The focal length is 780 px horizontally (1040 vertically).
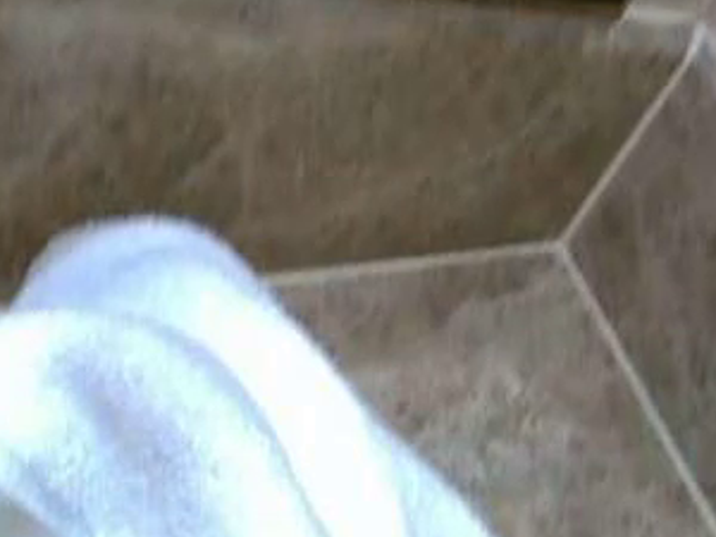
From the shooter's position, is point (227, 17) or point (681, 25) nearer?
point (227, 17)

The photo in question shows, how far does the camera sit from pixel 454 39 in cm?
34.3

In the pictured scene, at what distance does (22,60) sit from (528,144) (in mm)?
265

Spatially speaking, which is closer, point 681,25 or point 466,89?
point 466,89

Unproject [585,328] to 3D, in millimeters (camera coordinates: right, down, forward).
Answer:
(130, 28, 480)

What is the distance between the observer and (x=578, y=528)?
1.303ft

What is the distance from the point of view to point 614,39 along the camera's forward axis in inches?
16.05

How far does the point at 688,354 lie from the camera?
0.45 metres

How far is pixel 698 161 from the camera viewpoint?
0.45 meters

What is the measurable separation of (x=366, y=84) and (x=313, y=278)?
0.297 ft

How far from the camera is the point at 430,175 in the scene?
396 millimetres

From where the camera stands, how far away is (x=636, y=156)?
47.3 centimetres

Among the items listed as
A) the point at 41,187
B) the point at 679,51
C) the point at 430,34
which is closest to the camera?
the point at 41,187

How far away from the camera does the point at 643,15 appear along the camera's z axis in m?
0.43

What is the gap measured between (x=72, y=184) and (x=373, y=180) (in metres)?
0.15

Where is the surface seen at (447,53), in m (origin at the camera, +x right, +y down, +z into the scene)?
(0.035, -0.067, 0.345)

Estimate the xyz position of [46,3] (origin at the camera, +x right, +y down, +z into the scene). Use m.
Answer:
(-0.095, -0.061, 0.233)

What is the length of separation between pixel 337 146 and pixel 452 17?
60mm

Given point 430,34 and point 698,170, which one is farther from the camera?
point 698,170

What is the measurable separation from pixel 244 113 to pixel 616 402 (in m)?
0.26

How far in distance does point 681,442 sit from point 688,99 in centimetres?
13.9

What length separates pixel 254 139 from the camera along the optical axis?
1.037ft

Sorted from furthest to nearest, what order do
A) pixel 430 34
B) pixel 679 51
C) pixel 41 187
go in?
pixel 679 51, pixel 430 34, pixel 41 187
